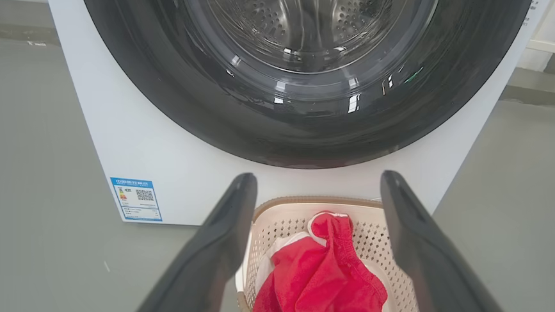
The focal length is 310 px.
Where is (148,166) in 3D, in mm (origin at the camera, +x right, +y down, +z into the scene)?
(-218, 18, 560)

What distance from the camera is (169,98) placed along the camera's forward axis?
42.9cm

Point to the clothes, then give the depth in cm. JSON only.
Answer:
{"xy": [318, 291], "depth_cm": 44.7}

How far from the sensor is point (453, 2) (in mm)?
354

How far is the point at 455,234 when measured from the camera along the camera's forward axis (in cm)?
73.7

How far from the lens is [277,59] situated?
45.3cm

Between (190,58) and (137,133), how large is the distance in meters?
0.170

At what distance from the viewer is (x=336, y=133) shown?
1.505ft

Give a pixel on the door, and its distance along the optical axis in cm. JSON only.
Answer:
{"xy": [163, 86], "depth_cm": 41.9}

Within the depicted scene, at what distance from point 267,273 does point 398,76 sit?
370 mm

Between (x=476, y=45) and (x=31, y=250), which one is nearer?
(x=476, y=45)

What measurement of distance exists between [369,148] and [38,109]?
86.5 centimetres

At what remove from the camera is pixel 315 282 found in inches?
17.79

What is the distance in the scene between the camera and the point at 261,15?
420 millimetres

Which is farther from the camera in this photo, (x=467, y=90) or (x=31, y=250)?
(x=31, y=250)

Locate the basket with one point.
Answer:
[391,268]

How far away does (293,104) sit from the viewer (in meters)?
0.459

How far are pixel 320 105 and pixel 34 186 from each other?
2.014 feet

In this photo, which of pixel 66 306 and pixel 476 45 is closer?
pixel 476 45

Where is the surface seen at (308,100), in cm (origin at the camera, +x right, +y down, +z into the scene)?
(4.7, -8.3, 46.0)
